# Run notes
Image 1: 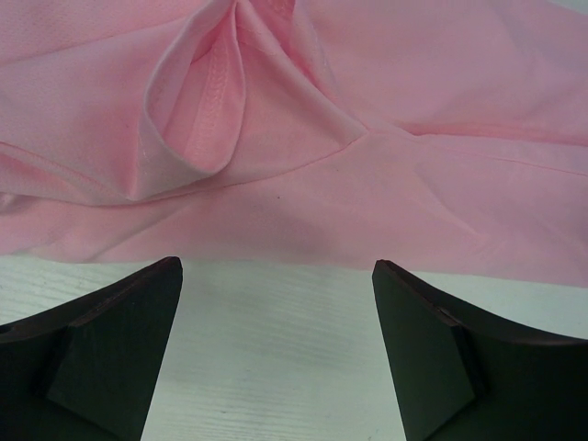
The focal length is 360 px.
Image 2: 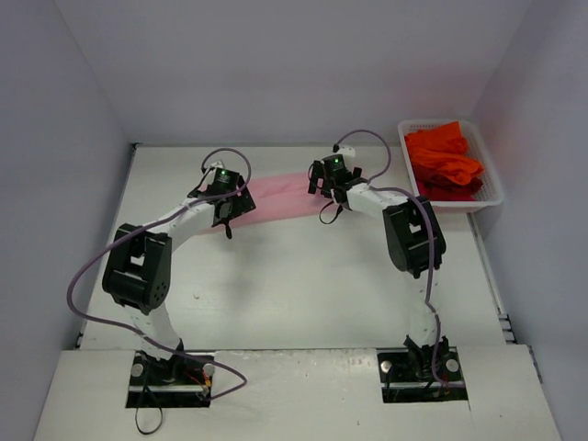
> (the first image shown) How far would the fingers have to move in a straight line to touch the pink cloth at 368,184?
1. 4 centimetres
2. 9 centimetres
2
